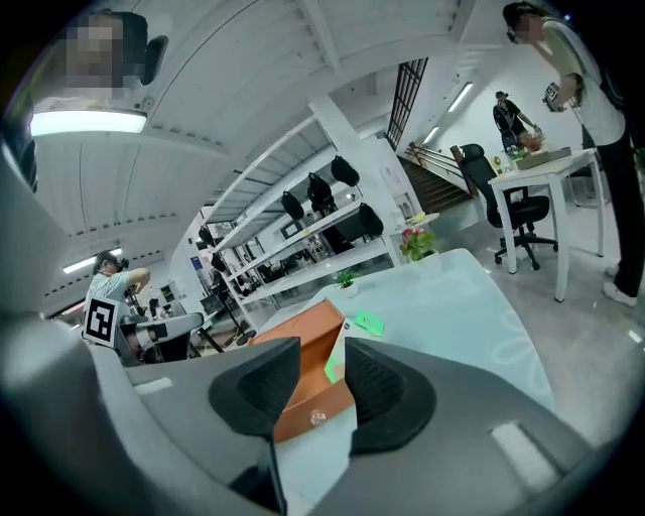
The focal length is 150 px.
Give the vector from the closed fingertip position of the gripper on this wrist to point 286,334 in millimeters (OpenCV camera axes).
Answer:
(-70, 112, 210)

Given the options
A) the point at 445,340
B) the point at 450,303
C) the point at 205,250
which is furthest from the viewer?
the point at 205,250

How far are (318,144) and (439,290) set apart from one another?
5.945 ft

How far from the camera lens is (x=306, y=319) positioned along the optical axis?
34.2 centimetres

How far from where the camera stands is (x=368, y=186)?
4.128 feet

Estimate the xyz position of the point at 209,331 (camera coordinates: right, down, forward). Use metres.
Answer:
(-2.913, 1.843, 3.230)

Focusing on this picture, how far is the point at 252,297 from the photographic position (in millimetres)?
1804

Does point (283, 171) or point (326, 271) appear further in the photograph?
point (283, 171)

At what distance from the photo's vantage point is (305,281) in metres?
1.469

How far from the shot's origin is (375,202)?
125.1 centimetres

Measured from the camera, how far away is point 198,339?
3222mm

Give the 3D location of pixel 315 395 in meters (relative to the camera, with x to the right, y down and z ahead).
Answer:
(-0.007, 0.165, 0.150)

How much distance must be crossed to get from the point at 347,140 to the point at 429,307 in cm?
165.2

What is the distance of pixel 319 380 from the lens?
0.774 feet

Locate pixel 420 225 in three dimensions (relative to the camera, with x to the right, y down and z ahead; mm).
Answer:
(714, -251, 972)

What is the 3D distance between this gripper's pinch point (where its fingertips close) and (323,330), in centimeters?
18.8

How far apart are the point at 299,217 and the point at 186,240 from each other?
5.094 m

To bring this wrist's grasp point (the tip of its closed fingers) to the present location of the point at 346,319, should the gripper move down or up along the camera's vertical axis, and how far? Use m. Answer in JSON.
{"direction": "down", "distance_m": 0.047}

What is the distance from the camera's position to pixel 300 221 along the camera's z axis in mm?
1501

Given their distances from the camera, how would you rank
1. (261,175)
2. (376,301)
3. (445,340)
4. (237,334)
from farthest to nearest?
1. (237,334)
2. (261,175)
3. (376,301)
4. (445,340)

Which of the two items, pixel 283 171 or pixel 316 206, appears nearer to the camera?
pixel 316 206

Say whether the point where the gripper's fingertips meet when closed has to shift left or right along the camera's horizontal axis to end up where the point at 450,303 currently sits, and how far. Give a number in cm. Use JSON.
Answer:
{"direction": "right", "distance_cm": 26.4}

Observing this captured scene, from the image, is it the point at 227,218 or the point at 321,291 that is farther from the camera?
the point at 227,218

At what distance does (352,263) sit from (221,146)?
2491 mm

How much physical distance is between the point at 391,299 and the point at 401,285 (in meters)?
0.067

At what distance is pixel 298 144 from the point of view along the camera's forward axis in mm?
1315

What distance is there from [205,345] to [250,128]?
174.42 inches
